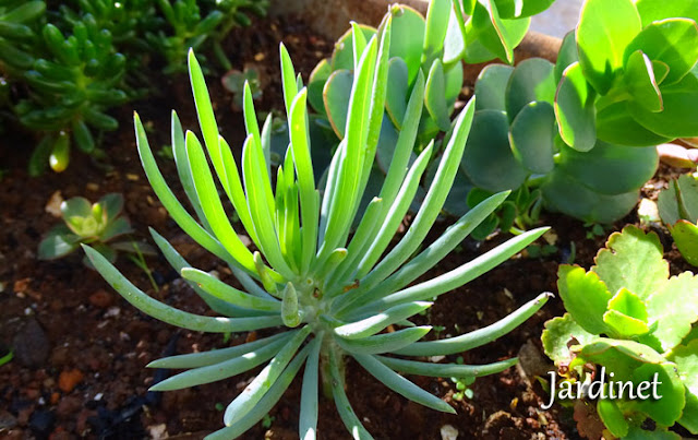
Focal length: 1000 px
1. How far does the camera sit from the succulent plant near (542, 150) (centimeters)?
About 47.7 centimeters.
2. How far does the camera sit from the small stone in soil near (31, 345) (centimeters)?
About 50.4 centimeters.
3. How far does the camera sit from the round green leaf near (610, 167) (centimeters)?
About 49.2 centimeters.
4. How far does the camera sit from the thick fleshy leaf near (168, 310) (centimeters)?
About 41.5 centimeters.
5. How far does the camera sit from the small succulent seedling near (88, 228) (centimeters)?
About 53.6 centimeters.
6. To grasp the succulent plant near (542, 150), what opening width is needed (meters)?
Looks like 0.095 meters.
